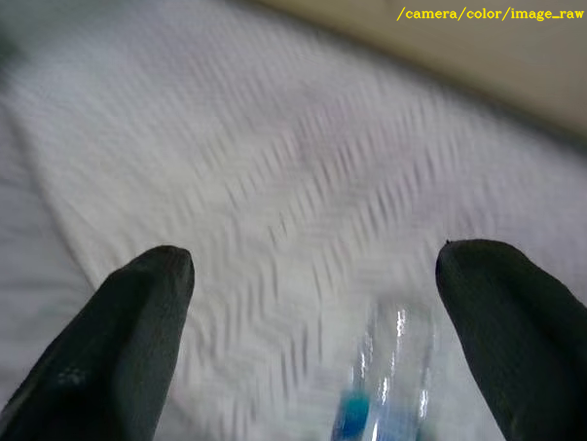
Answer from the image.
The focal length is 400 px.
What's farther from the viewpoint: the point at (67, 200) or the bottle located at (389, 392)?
The point at (67, 200)

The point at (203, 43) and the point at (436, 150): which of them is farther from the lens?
The point at (203, 43)

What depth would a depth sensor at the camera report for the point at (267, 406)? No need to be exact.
307 millimetres

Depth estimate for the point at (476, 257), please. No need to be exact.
86 millimetres

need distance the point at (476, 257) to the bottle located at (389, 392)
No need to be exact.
254 millimetres

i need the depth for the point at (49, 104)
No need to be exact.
562 millimetres

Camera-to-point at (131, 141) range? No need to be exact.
498 millimetres

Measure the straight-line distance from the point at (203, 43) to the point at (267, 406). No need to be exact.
516 millimetres

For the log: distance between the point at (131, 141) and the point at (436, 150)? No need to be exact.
366 millimetres

